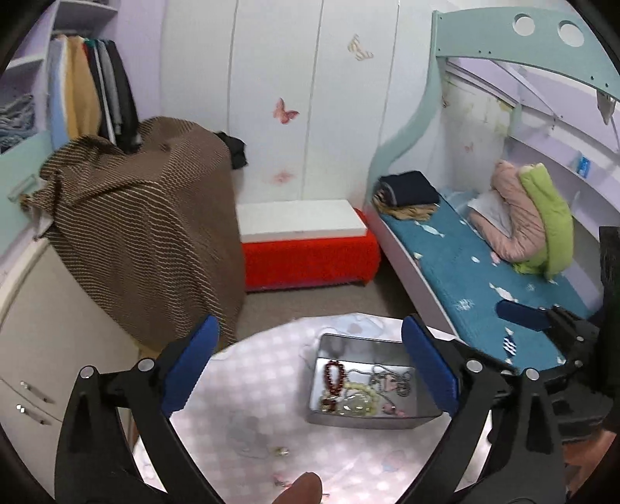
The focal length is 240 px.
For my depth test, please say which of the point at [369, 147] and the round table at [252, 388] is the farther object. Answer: The point at [369, 147] is further away.
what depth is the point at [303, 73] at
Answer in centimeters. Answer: Looks like 88.9 cm.
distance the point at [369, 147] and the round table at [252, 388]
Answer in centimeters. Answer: I get 124.3 cm.
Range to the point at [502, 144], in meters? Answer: The depth is 1.228 m.
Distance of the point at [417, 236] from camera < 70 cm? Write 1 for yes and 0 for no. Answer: 0
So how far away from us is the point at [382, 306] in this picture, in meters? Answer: Its depth is about 1.238 m.
